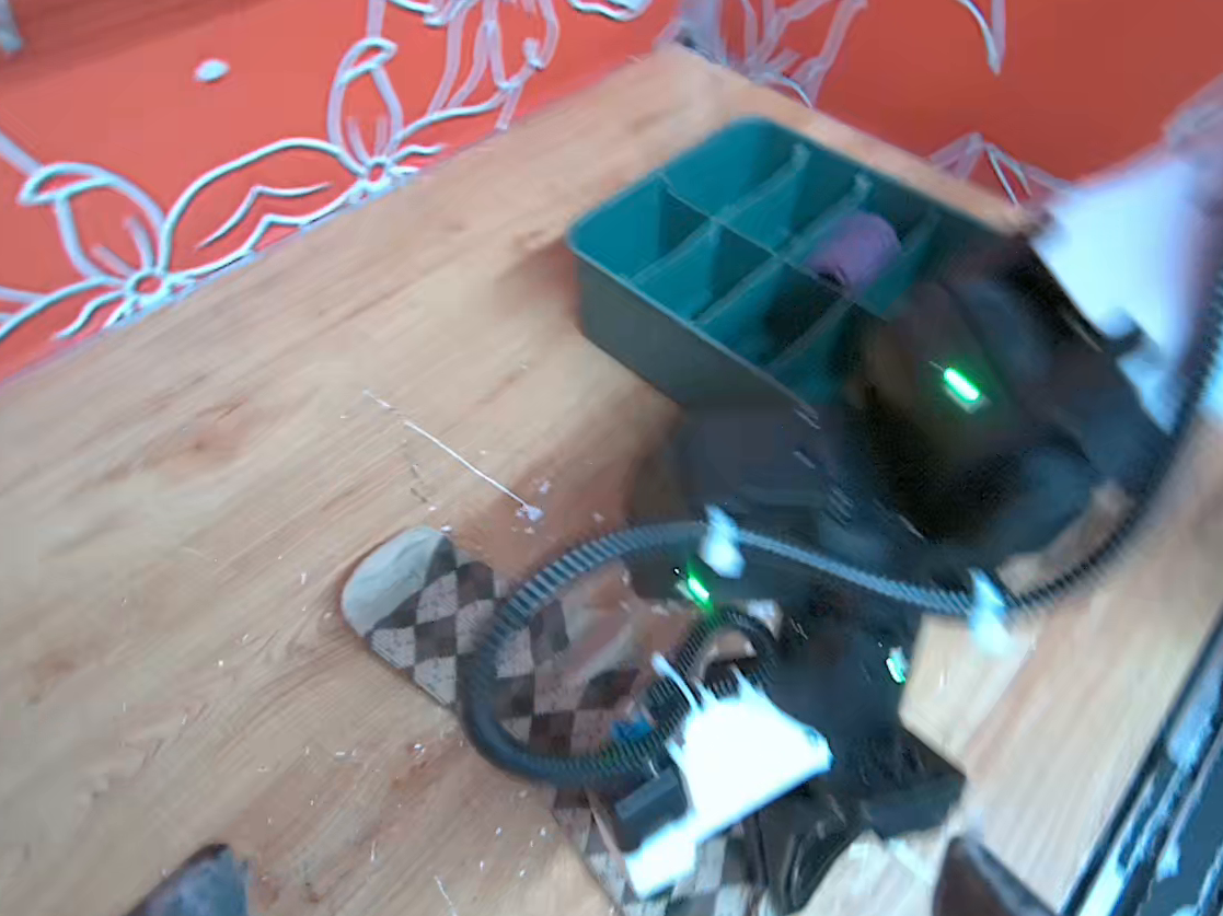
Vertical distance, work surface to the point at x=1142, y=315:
270 mm.
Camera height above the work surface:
411 mm.
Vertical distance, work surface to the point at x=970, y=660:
0 mm.
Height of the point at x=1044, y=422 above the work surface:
246 mm.
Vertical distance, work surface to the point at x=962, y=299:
248 mm.
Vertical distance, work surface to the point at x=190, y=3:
177 mm.
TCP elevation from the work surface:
306 mm.
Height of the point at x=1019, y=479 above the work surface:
231 mm.
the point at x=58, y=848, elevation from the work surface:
0 mm.
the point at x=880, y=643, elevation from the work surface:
146 mm.
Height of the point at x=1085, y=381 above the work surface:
255 mm.
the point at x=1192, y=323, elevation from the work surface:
273 mm.
